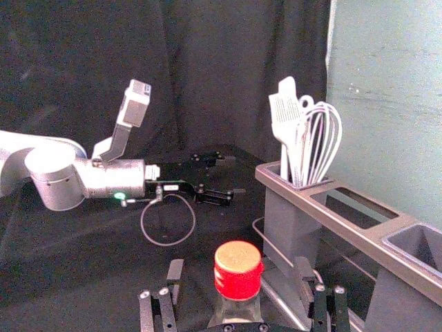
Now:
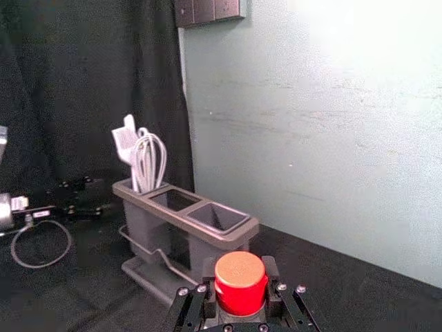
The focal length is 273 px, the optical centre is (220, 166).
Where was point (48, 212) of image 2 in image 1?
[177, 187]
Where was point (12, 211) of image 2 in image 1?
[145, 180]
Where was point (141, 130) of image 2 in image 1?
[303, 99]
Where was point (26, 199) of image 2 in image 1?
[158, 169]
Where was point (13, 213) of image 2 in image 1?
[146, 182]
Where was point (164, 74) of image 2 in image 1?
[306, 41]
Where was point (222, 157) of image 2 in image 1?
[364, 147]
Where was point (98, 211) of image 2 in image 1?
[229, 195]
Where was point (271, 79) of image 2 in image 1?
out of view
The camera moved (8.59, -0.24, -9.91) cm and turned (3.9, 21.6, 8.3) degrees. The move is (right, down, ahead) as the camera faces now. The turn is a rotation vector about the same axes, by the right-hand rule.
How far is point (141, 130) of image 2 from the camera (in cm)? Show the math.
Match in image 1: (303, 99)
Lens distortion: small
With the camera's turn undone = (303, 99) rotated by (-3.9, -21.6, -8.3) degrees = (189, 117)
Parallax in x = 189 - 141 = 48 px
Pixels from centre = 189 - 220 = -31 px
Depth = (focal length * move right - pixels from centre * move ahead) / parallax = (273 * 8.59 - (-31) * (-9.91)) / 48 = (2345.07 - 307.21) / 48 = 2037.86 / 48 = 42.5 cm
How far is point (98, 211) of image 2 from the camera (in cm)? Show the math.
Match in image 1: (229, 195)
Lens distortion: small
With the camera's turn undone = (229, 195) rotated by (-3.9, -21.6, -8.3) degrees = (128, 223)
Parallax in x = 128 - 98 = 30 px
Pixels from centre = 128 - 220 = -92 px
Depth = (focal length * move right - pixels from centre * move ahead) / parallax = (273 * 8.59 - (-92) * (-9.91)) / 30 = (2345.07 - 911.72) / 30 = 1433.35 / 30 = 47.8 cm
